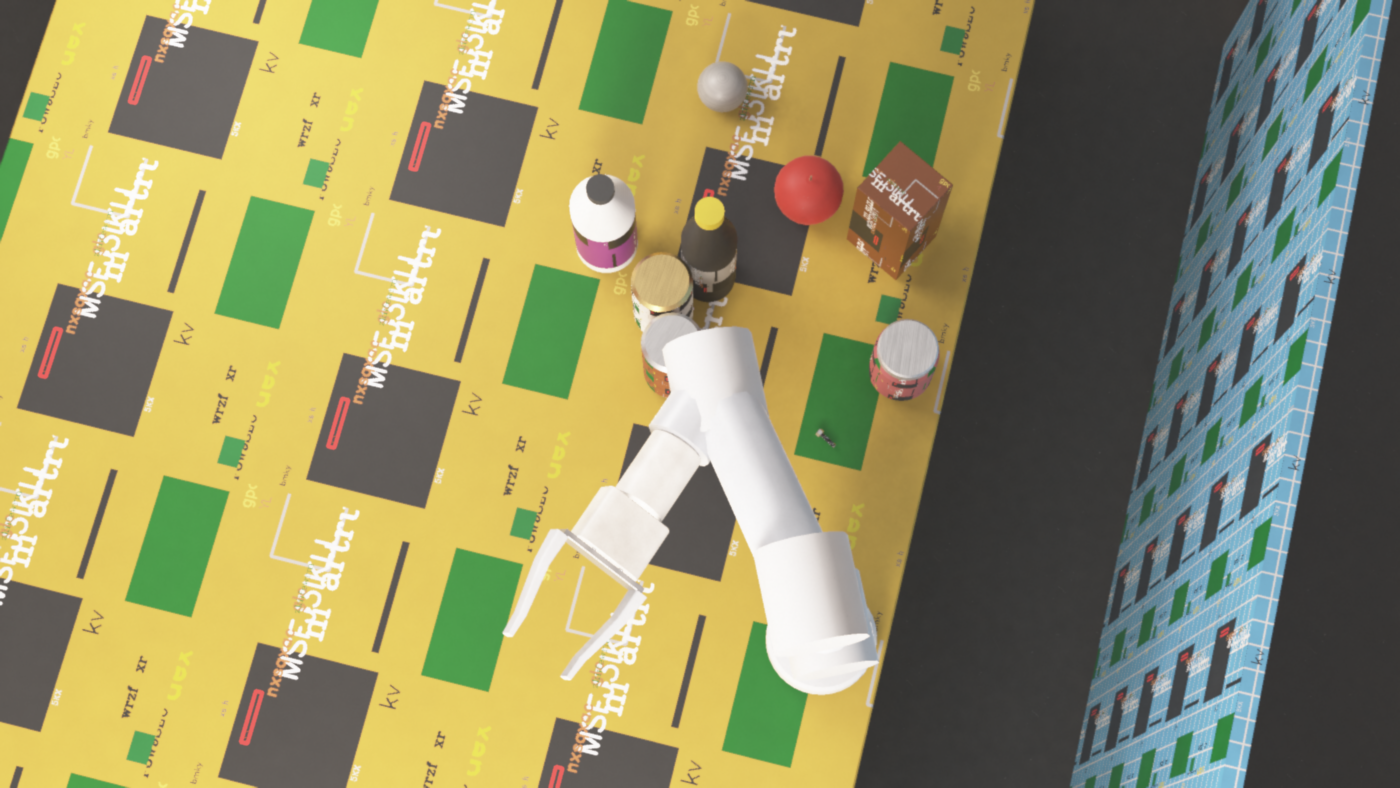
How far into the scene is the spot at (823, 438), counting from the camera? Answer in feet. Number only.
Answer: 8.2
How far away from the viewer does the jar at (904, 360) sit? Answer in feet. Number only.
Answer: 7.9
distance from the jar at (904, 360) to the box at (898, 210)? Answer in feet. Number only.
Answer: 0.5
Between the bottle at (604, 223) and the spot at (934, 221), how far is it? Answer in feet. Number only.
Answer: 1.2
